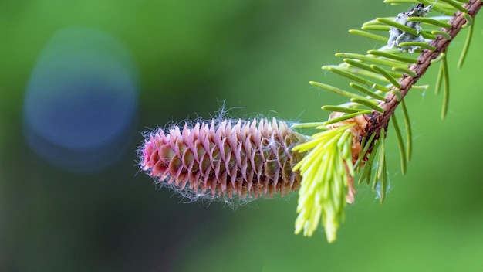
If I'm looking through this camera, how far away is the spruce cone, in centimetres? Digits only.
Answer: 18.9
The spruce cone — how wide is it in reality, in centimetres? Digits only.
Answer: 2.0
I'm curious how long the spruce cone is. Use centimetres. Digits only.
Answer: 4.3
